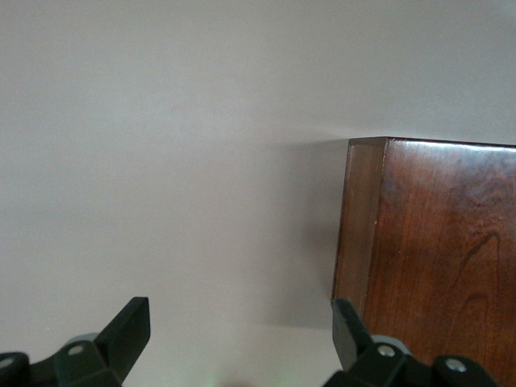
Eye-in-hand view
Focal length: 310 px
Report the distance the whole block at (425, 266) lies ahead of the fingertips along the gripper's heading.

roughly 26.0 centimetres

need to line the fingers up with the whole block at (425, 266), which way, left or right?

right

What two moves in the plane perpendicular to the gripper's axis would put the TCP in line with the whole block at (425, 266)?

right 23.7 centimetres, down 5.6 centimetres

